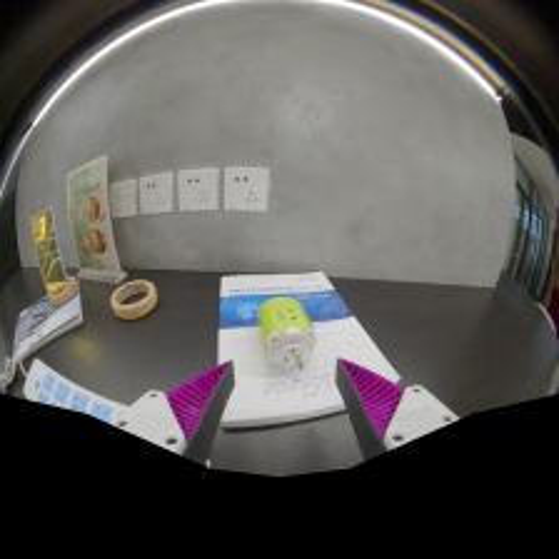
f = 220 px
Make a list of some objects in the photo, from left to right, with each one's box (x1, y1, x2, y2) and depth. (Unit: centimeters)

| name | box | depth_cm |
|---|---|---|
| white wall socket | [110, 180, 137, 220] | 38.6 |
| beige tape roll | [110, 280, 157, 319] | 32.4 |
| white wall socket | [140, 172, 175, 215] | 39.0 |
| white wall socket | [177, 167, 220, 212] | 39.9 |
| white blue book | [217, 272, 399, 429] | 21.3 |
| white wall socket | [225, 167, 270, 212] | 40.2 |
| green electric motor | [260, 297, 317, 369] | 22.3 |

